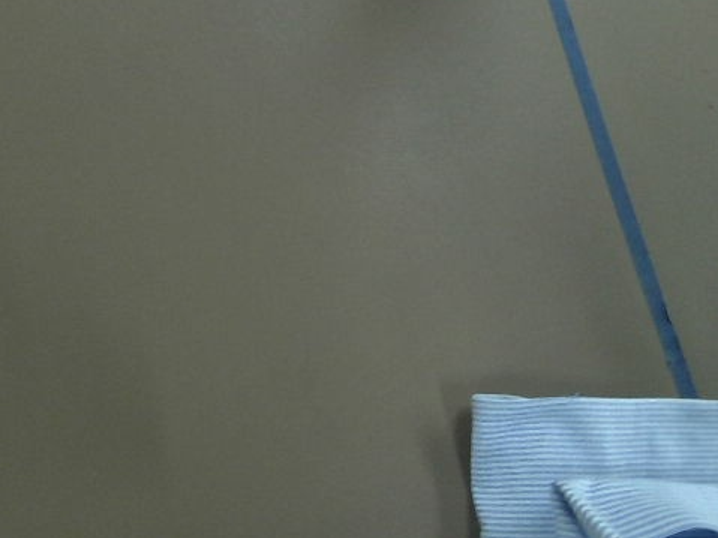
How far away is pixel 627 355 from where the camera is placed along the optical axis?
0.326m

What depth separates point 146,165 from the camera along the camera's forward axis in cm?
28.9

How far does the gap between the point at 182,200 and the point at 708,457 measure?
25.7 cm

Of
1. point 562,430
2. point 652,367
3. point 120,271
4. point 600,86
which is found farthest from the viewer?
point 600,86

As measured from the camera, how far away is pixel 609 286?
332 mm

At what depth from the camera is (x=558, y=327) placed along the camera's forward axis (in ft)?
1.048

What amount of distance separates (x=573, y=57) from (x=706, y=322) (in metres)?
0.146

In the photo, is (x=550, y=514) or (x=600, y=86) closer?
(x=550, y=514)

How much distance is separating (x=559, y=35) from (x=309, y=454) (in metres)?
0.243

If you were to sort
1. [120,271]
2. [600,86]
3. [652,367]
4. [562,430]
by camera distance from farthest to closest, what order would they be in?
[600,86] → [652,367] → [562,430] → [120,271]

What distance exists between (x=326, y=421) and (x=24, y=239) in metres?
0.139

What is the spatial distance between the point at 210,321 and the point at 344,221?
0.241ft

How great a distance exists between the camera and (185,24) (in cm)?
31.1

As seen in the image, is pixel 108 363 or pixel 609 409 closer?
pixel 108 363

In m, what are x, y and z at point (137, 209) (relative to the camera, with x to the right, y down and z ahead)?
(-0.091, -0.025, 0.283)

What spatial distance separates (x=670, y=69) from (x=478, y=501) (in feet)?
0.816

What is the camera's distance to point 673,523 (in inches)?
11.20

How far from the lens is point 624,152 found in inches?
14.04

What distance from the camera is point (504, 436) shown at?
11.45 inches

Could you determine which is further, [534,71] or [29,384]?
[534,71]

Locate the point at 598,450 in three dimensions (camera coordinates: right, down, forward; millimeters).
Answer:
(102, 77, 299)

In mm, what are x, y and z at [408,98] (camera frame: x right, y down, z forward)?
(23, -79, 330)

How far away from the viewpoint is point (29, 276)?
26.4cm
